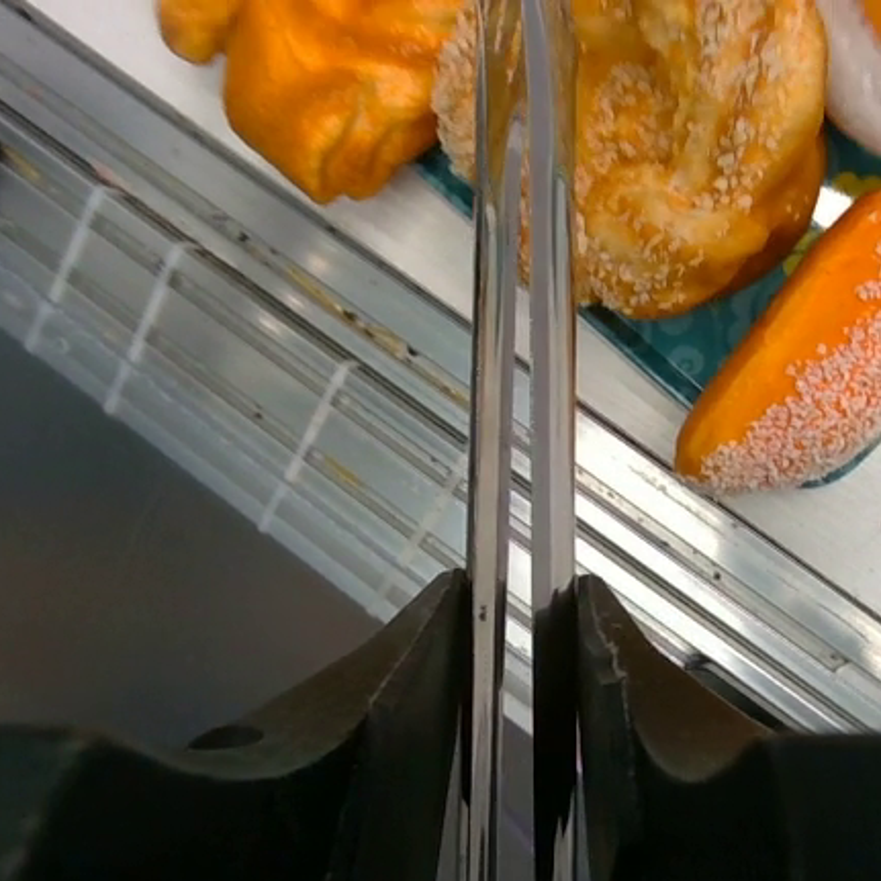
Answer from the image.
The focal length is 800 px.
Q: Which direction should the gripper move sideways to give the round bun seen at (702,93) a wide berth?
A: left
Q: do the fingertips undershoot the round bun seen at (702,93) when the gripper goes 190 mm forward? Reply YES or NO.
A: NO
